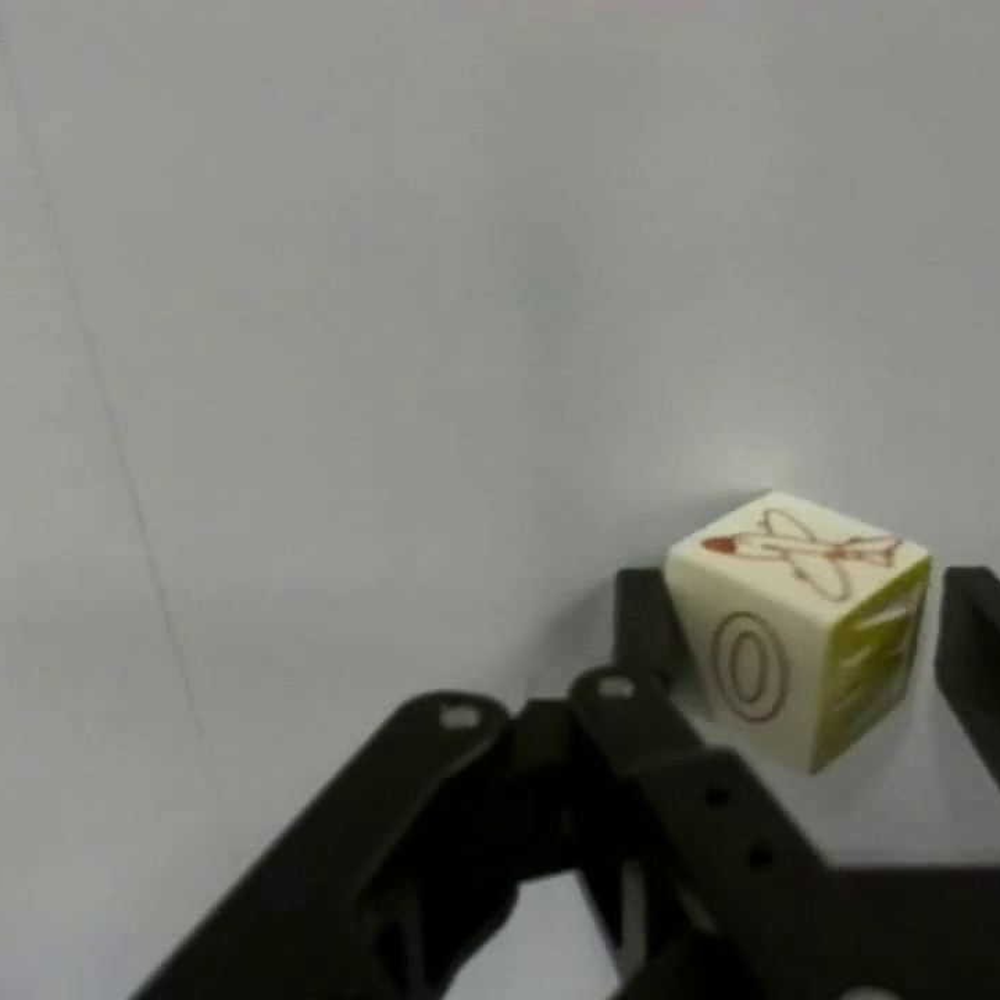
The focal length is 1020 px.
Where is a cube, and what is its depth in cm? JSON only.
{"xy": [799, 581], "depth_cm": 14.3}
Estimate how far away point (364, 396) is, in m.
0.14
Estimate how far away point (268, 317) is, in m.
0.12
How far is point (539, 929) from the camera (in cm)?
19.7
